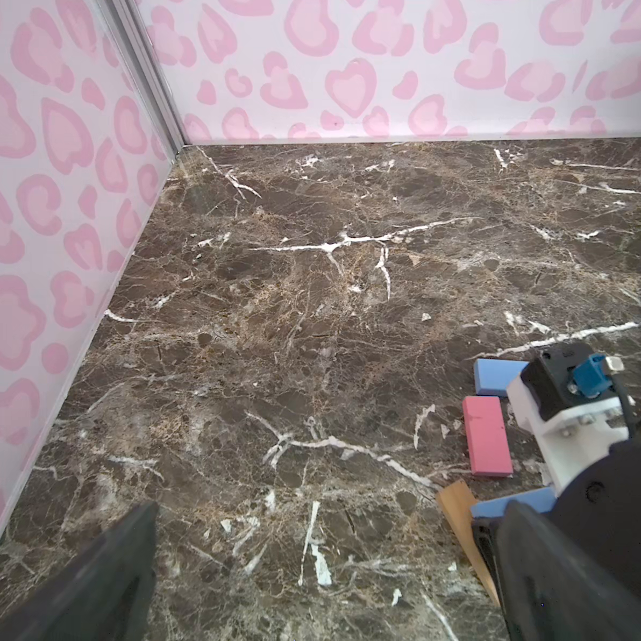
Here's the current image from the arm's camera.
(1) whats the distance to the light blue block at (495,370) from the gripper fingers
Solution: 28.1 cm
(2) Would you say the pink brick at (484,415) is less than 16 cm from the gripper's fingertips? Answer yes or no.
Solution: no
